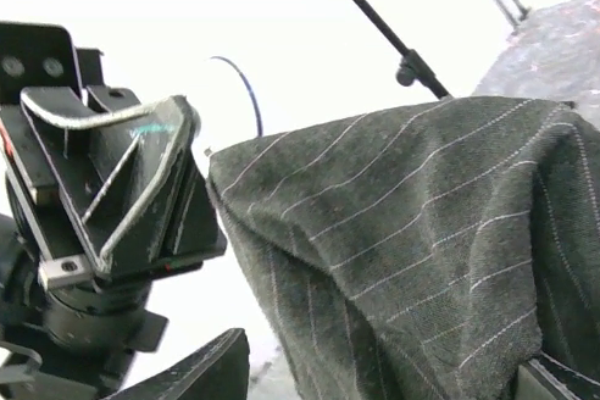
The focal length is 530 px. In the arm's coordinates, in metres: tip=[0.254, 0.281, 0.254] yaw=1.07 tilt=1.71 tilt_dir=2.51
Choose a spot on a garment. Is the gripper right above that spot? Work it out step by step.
Garment: pixel (444, 228)
Going straight down, the gripper lands at: (366, 338)
Offset right in the picture ≈ 0.036 m
Offset up in the picture ≈ 0.006 m
Picture right, in the arm's axes = (cos(yaw), sin(yaw)) = (cos(1.07), sin(1.07)) = (0.480, 0.877)
Picture up, in the arm's axes = (-sin(yaw), cos(yaw)) = (-0.877, 0.480)
Move = offset right × picture right + offset up × picture up = 0.036 × (0.480, 0.877) + 0.006 × (-0.877, 0.480) = (0.012, 0.034) m
Target = tip + move = (0.254, 0.281) + (0.012, 0.034) = (0.266, 0.315) m
Length of the move = √(0.012² + 0.034²) = 0.036 m
Lined up (within 0.02 m)? 0.036 ≥ 0.02, so no
